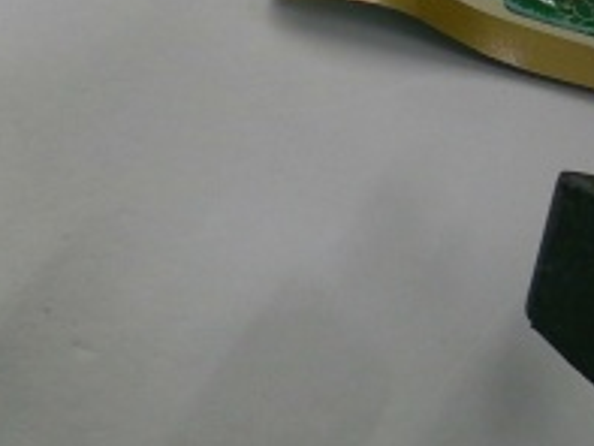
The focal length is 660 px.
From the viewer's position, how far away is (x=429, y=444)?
119 mm

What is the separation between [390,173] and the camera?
14.1 cm

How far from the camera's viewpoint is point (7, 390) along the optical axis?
0.354 ft

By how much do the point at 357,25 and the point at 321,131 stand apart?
0.032 metres

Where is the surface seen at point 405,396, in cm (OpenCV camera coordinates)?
(1.8, 3.0, 12.2)

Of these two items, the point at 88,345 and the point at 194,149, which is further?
the point at 194,149

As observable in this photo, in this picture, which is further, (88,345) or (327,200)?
(327,200)

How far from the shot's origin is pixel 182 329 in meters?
0.119

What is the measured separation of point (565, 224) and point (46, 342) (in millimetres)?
84

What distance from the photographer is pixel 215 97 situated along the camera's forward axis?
142mm

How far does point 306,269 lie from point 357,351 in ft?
0.058

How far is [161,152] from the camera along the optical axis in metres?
0.134

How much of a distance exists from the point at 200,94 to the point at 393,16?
0.169 feet

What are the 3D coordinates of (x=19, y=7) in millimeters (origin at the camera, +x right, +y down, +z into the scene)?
(-65, -51, 144)

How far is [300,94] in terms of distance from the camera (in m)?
0.146

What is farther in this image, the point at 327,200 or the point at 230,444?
the point at 327,200

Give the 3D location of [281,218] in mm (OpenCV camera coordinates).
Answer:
(-3, -1, 132)

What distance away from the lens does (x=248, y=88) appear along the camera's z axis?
5.69 inches

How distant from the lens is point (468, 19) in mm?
154

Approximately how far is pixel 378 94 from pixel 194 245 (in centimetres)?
5.5

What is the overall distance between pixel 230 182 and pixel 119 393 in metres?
0.047
